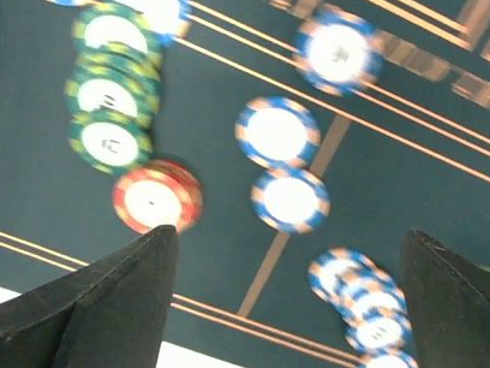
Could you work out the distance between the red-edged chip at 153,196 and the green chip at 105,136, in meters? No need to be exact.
Approx. 0.04 m

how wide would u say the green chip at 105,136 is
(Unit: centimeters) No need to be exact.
Approx. 4 cm

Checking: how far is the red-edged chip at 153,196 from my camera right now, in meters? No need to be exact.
Approx. 0.25 m

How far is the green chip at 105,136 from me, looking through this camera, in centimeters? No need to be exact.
Approx. 24 cm

